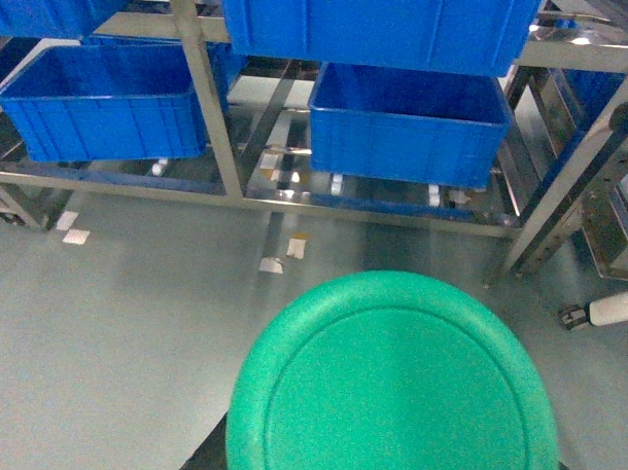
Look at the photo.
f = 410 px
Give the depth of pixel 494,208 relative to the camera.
About 126.2 cm.
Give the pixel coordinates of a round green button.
391,388
